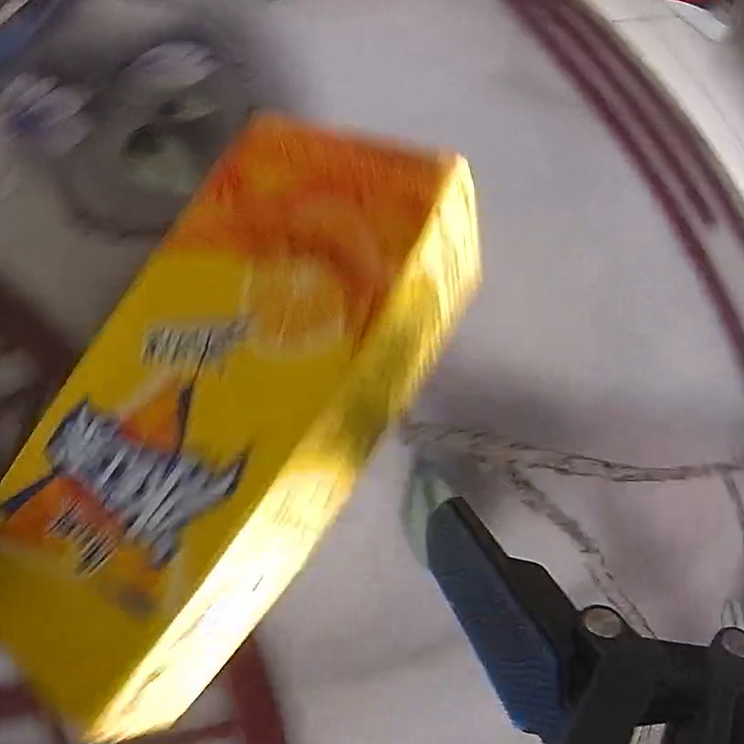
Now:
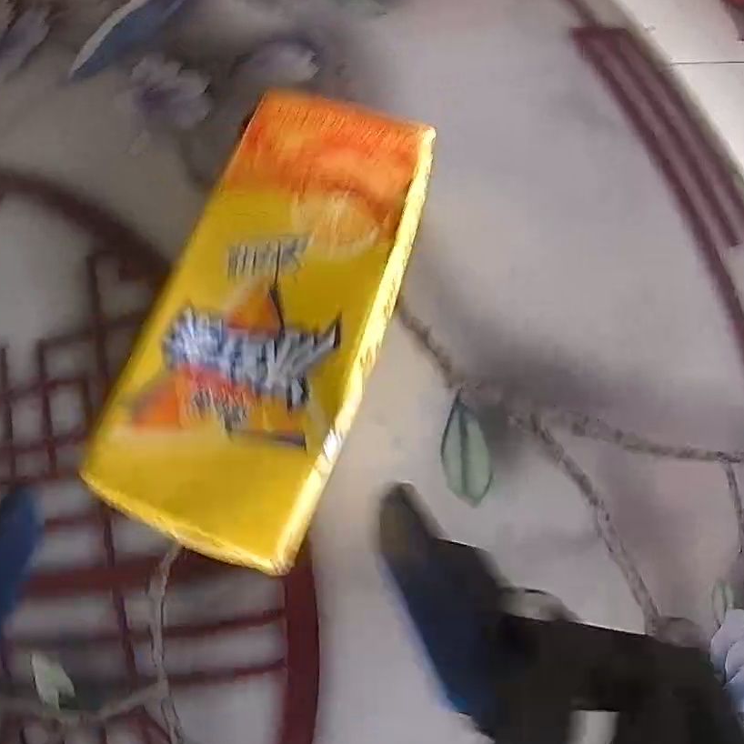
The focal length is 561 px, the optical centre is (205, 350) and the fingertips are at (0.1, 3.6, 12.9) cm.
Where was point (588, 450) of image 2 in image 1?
[575, 491]
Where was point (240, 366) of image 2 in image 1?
[118, 493]
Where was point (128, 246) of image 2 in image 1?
[4, 308]
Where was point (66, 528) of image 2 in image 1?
out of view
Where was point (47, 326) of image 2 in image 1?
out of view
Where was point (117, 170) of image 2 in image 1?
out of view
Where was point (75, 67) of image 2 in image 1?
out of view
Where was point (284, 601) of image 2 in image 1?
[238, 712]
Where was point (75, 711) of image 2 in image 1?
out of view
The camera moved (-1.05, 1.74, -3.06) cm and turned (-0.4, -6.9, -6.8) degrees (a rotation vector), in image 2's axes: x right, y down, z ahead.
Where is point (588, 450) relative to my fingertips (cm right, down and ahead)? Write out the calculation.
Same point in image 1: (575, 491)
Lens distortion: too large to triangulate
Depth by eye ≈ 13.8 cm
Right of the camera ≈ 11.5 cm
Down from the camera ≈ 3.0 cm
Offset = (right, down, depth) - fingertips = (11.5, 3.0, 13.8) - (0.1, 3.6, 12.9) = (11.4, -0.6, 0.9) cm
Would the fingertips close on that exact spot? no
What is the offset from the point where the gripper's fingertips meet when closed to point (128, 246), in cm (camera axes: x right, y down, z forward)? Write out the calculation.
Same point in image 1: (4, 308)
Lens distortion: too large to triangulate
Depth by eye ≈ 19.5 cm
Right of the camera = (x - centre x) · depth / focal length = (128 - 205) · 19.5 / 561 = -2.7 cm
Down from the camera = (y - centre y) · depth / focal length = (246 - 350) · 19.5 / 561 = -3.6 cm
Offset = (right, down, depth) - fingertips = (-2.7, -3.6, 19.5) - (0.1, 3.6, 12.9) = (-2.8, -7.2, 6.6) cm
Would the fingertips close on that exact spot? no
